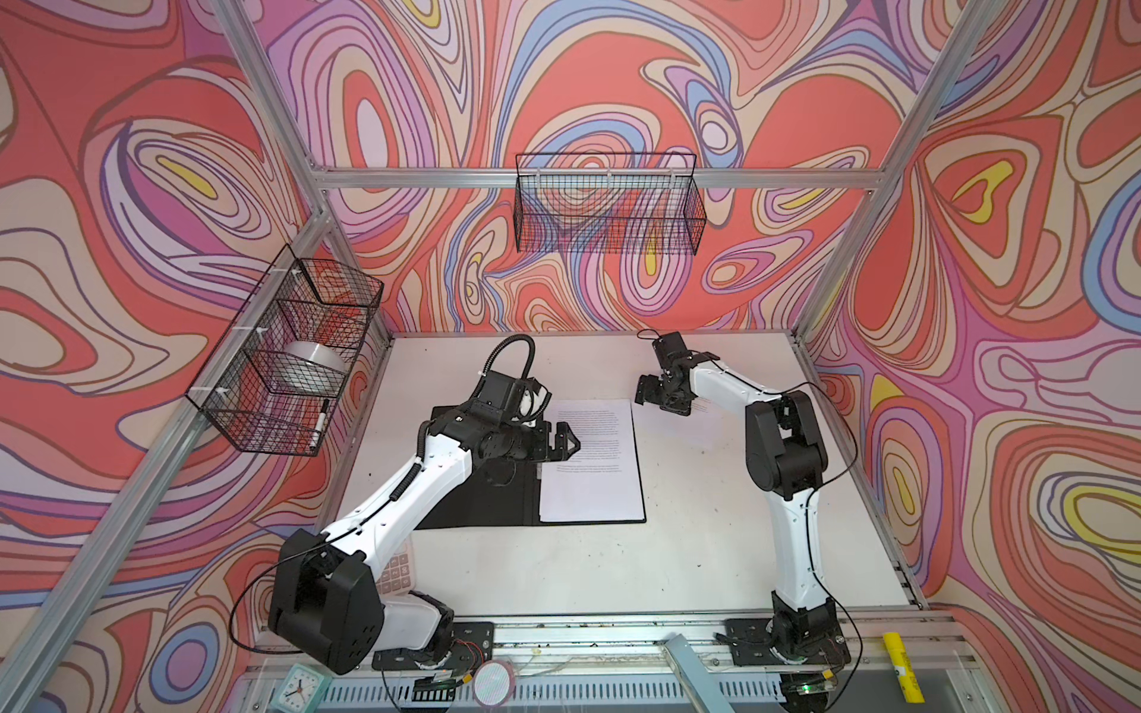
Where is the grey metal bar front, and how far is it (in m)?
(681, 652), 0.712 m
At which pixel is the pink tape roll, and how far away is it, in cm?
(489, 675), 67.5 cm
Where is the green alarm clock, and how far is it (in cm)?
(300, 683), 69.2 cm
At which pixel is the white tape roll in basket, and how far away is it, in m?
(318, 353), 0.739 m
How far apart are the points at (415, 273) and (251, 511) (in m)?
0.64
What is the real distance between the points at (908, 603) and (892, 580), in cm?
4.2
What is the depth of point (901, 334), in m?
0.90
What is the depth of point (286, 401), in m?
0.76
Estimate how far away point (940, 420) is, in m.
0.80
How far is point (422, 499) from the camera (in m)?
0.50
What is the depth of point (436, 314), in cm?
122.4
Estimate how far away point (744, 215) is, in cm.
102.6
